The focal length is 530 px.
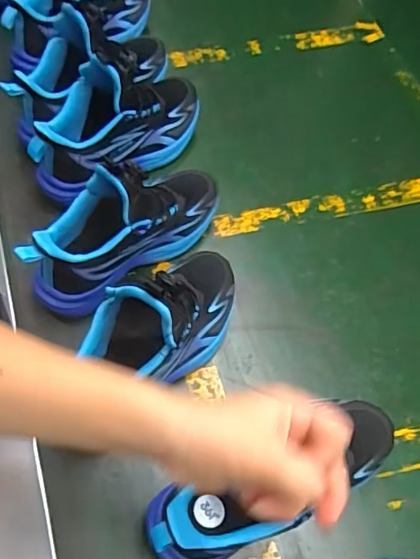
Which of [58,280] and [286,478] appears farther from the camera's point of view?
[58,280]

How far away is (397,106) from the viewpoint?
31.47 inches

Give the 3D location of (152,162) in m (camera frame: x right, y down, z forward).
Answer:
(-0.076, -0.141, 0.672)

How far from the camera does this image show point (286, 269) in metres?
0.63

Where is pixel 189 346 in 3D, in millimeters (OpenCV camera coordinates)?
(-23, 66, 502)

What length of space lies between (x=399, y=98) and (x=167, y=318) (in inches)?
21.90

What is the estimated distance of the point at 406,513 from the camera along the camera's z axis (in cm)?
51.1

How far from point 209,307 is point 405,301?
235mm

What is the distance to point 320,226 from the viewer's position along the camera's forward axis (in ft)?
2.22

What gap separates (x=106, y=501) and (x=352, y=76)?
683mm

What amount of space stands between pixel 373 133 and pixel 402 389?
36.2cm

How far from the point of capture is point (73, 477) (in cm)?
46.8

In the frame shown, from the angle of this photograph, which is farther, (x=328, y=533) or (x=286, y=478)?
(x=328, y=533)

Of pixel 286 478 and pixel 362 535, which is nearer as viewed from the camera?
pixel 286 478

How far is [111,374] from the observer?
295 millimetres

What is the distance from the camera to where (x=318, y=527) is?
49.6 centimetres

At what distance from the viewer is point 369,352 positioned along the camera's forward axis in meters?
0.59

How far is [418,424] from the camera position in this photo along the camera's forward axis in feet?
1.83

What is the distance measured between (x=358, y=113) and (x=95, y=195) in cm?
42.3

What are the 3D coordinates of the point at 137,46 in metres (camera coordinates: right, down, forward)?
(-0.104, -0.309, 0.736)

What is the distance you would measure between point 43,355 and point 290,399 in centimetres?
14.0
